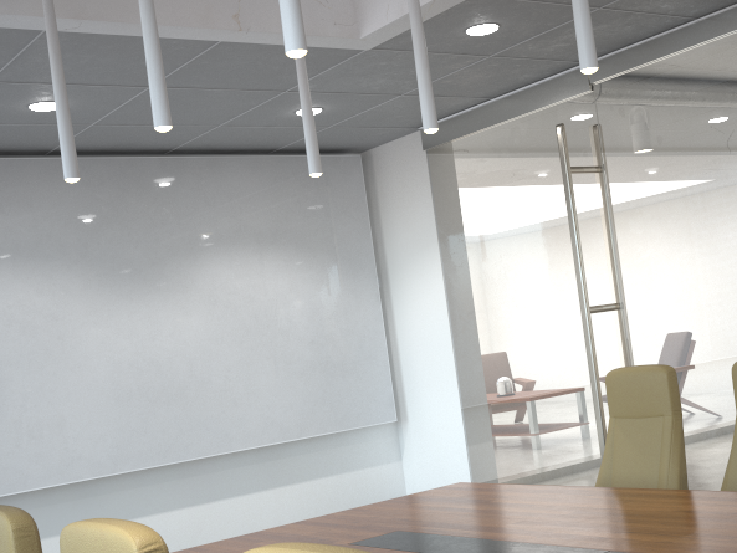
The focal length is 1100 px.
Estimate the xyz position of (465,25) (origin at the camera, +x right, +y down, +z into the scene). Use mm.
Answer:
(579, -1488, 6635)

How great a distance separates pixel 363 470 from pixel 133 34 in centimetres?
522

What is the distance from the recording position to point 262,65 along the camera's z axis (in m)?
6.93

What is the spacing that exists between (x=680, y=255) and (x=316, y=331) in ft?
11.4

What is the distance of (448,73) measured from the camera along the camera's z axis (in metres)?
7.79

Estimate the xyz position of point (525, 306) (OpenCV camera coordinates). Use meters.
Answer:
(1.25, 0.24, 8.73)

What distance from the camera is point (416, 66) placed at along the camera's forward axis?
511cm

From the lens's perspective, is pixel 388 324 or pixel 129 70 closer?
pixel 129 70

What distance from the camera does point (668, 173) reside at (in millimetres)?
7492

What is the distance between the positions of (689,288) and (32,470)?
4886mm

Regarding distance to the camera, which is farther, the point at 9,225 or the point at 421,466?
the point at 421,466

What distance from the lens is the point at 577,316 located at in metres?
8.27

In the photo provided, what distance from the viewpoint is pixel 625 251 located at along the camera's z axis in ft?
25.7

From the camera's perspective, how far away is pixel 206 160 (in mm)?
9293

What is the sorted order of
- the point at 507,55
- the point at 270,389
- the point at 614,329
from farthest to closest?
the point at 270,389 → the point at 614,329 → the point at 507,55

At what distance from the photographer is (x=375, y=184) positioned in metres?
10.3

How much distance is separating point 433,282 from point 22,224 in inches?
136

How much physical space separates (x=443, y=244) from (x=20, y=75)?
411 centimetres

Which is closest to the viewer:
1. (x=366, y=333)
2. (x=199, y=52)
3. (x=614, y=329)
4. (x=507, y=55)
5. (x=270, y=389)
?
(x=199, y=52)

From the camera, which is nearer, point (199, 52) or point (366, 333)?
point (199, 52)

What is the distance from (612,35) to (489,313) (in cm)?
266

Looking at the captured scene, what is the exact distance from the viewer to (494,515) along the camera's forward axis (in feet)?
15.4

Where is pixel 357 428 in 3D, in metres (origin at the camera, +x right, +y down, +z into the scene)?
(-0.10, 1.35, 9.79)
